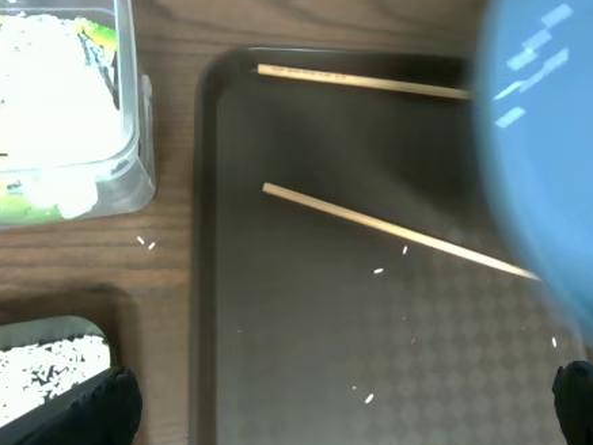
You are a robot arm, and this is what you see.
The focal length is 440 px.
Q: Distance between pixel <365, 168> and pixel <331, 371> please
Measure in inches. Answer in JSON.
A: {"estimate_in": 6.1}
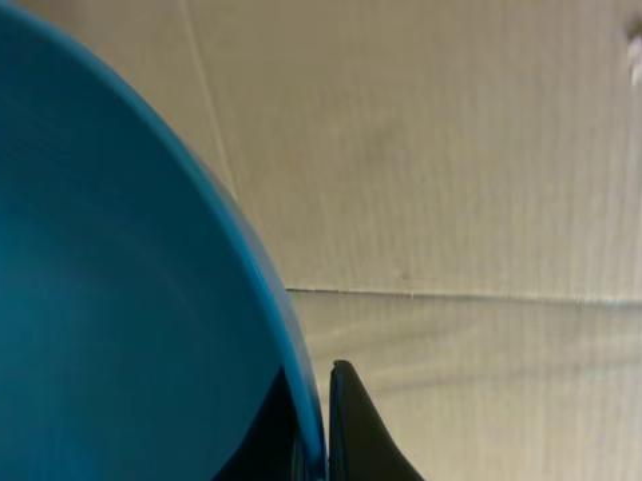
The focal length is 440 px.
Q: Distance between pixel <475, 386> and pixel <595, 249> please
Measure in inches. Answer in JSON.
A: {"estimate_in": 4.0}
